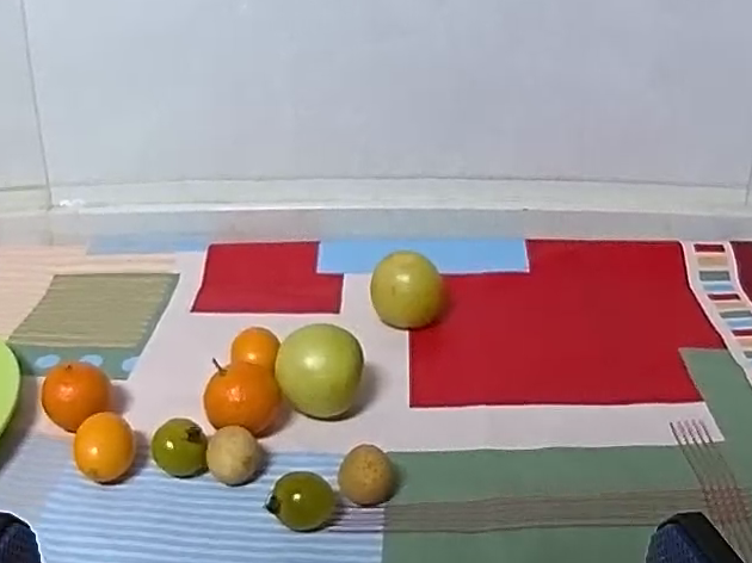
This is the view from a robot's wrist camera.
With the small green fruit @ 177,447 as the goal, is the required motion of the large green fruit @ 322,362 to the left or to the right in the image?
A: left B: right
Answer:
A
With fingers that open to 9.8 centimetres, is the large green fruit @ 322,362 too wide for the gripper to close around it?
A: Yes B: No
Answer:
B
The small green fruit @ 177,447 won't move. To reach it, does the large green fruit @ 322,362 go up or down in the image?
A: up B: down
Answer:
B
With the large green fruit @ 322,362 as the fixed target, is the yellow fruit @ 369,480 moved down or up in the image?
A: up B: down
Answer:
A
In the wrist camera image, does the yellow fruit @ 369,480 need to be moved right or left to be at the small green fruit @ 177,447?
A: left B: right
Answer:
A
